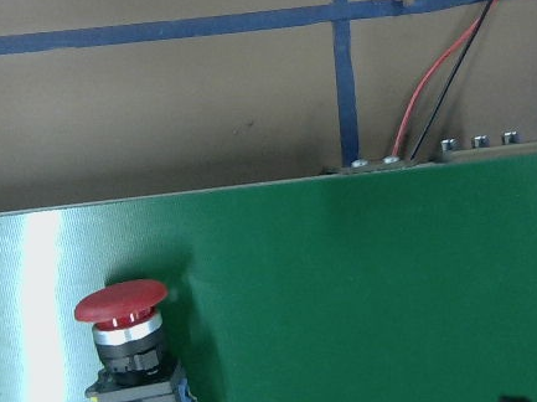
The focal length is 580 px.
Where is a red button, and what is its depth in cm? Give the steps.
Location: (124, 304)
Opposite edges: (75, 317), (166, 294)
Apparent span = sqrt((166 - 75)^2 + (317 - 294)^2) = 94 px
True span ≈ 3.9 cm
Distance = focal length * true span / apparent span = 580 * 3.9 / 94 = 24.1 cm
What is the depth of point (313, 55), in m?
0.322
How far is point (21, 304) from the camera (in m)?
0.266
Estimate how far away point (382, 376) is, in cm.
26.7
